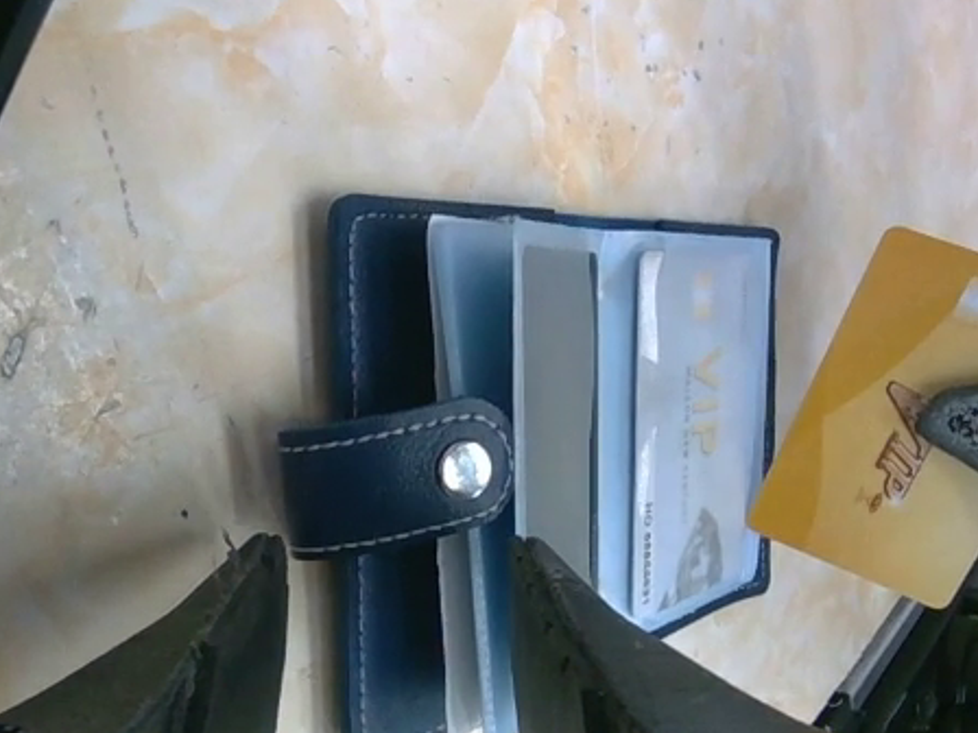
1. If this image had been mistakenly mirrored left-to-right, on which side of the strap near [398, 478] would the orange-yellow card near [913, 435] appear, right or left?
left
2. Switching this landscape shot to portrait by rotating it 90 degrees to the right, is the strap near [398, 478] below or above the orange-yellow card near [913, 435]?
above
